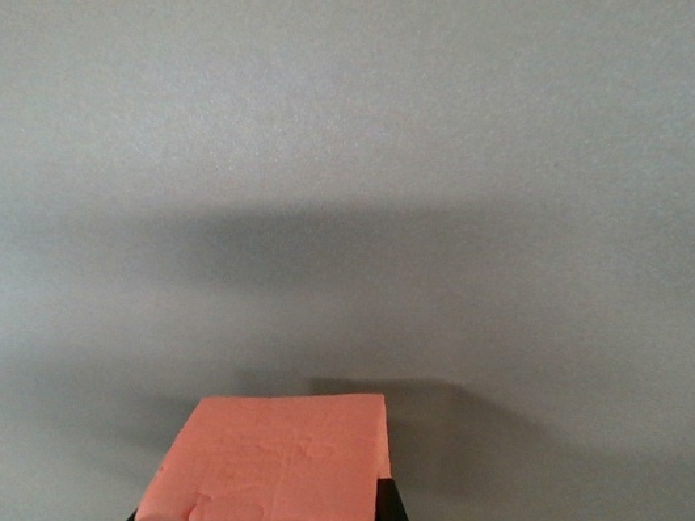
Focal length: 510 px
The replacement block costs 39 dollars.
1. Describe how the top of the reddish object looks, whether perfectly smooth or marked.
marked with creases
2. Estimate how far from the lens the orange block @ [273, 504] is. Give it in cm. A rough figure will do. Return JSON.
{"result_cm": 13}
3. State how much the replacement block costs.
The replacement block costs 39 dollars.
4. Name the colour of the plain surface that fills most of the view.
The surface is grey.
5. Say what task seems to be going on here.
holding a block over a surface
